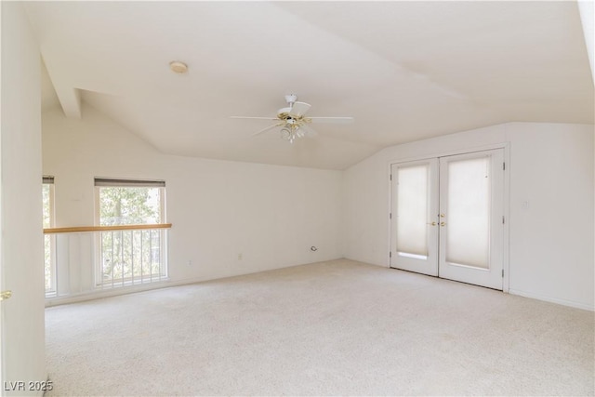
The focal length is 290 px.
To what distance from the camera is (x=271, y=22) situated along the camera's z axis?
181 cm

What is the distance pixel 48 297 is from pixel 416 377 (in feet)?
13.6

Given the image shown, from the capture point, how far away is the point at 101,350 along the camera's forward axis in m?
2.48

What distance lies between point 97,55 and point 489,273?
17.1 feet

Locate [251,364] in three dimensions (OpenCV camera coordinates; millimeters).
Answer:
(-358, 1294, 2273)

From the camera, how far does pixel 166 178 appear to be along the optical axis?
443 cm

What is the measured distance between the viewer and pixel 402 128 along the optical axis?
4.36 m

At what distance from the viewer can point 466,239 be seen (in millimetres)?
4496

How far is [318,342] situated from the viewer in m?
2.62

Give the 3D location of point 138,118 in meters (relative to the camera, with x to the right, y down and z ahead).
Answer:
(-2.00, -1.01, 3.69)

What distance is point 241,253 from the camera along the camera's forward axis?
518 centimetres

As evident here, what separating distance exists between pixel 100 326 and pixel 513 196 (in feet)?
17.1

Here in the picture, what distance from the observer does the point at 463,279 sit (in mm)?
4488

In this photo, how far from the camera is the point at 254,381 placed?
2.07 metres

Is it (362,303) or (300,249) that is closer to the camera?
(362,303)

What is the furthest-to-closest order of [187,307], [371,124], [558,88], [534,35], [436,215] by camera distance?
[436,215] > [371,124] > [187,307] > [558,88] > [534,35]

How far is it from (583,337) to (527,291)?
1.20 meters

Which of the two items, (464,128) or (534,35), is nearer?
(534,35)

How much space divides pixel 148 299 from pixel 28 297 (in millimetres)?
2289

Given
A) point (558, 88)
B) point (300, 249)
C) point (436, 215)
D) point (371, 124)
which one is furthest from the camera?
point (300, 249)

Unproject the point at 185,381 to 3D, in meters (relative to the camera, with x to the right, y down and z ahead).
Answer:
(-0.79, 1.29, 2.07)

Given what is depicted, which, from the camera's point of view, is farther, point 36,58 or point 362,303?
point 362,303

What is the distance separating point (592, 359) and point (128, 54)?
171 inches
